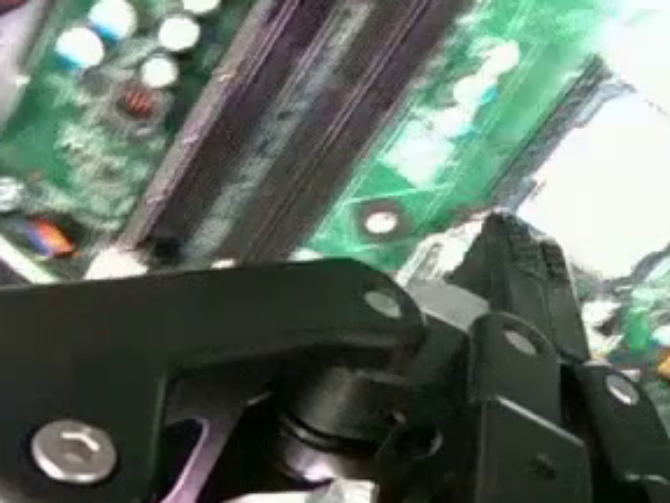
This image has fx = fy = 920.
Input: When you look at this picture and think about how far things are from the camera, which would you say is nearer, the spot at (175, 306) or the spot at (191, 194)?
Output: the spot at (175, 306)
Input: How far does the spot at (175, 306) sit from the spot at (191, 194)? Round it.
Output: ~12 centimetres
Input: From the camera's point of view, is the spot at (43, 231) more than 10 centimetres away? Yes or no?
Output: yes
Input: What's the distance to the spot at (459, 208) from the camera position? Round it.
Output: ~21 centimetres
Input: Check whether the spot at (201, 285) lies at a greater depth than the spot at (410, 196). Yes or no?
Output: no
